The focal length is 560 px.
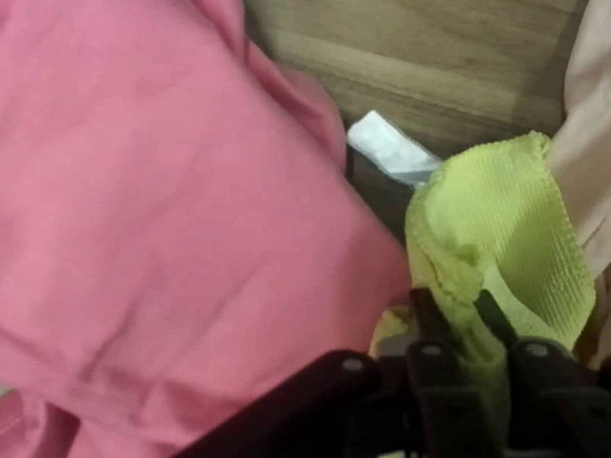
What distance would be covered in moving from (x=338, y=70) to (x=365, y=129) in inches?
0.95

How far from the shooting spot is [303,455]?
0.324 ft

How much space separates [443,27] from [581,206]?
0.085m

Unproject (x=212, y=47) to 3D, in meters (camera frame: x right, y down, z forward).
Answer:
(-0.027, -0.054, 0.172)

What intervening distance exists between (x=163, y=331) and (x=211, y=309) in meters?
0.017

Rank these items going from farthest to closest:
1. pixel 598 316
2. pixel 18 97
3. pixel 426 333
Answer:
pixel 598 316, pixel 18 97, pixel 426 333

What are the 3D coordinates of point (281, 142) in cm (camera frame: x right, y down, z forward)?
(-0.7, -2.7, 17.8)

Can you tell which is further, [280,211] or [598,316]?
[598,316]

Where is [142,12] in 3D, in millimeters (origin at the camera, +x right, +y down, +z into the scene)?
(-46, -61, 166)

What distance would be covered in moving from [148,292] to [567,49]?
6.95 inches

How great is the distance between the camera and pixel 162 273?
7.03 inches

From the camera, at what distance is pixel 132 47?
167 millimetres

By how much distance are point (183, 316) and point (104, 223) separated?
0.037m

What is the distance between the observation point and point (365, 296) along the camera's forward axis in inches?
7.17

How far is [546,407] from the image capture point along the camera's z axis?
10.0cm

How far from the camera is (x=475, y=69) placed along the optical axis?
0.696 ft

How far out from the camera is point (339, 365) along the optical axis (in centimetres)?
11.6

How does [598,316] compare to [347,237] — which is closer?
[347,237]

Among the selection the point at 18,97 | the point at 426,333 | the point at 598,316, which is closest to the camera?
the point at 426,333

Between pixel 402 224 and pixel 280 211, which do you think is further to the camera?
pixel 402 224

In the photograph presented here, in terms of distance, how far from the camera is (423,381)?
0.109 m

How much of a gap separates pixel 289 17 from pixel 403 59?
45mm

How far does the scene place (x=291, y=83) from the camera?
0.664 ft
